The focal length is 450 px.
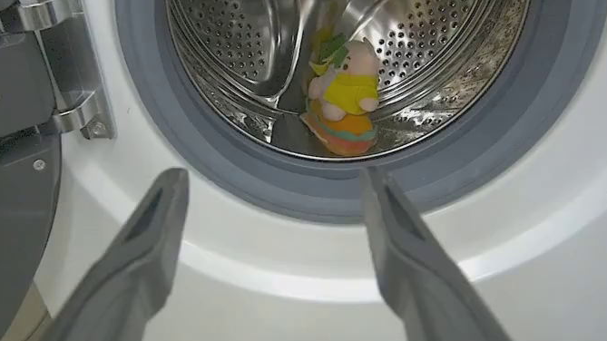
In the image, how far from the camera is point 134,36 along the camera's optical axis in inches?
12.30

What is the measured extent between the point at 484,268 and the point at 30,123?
0.39m

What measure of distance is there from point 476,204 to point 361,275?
12.9 cm

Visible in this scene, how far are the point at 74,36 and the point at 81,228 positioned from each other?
173 mm

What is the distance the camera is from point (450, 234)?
1.347 ft

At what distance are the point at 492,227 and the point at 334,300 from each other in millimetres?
161

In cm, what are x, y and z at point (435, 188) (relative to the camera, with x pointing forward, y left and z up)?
(38.1, -11.1, -1.6)

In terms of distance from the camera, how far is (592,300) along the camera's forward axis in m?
0.43

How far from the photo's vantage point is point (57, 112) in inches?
12.01

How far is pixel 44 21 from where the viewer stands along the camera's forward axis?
0.27 m

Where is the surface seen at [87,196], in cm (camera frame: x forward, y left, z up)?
(36.8, 18.6, -2.3)

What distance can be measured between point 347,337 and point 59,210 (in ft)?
1.00

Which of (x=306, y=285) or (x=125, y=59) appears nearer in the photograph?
(x=125, y=59)

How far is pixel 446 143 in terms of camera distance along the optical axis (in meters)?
0.41

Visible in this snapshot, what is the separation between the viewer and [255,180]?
0.39 metres

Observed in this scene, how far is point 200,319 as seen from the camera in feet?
1.48

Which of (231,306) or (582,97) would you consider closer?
(582,97)

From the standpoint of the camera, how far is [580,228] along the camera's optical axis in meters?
0.38

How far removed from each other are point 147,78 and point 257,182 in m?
0.13

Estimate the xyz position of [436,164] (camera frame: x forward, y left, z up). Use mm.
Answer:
(400, -118, 5)
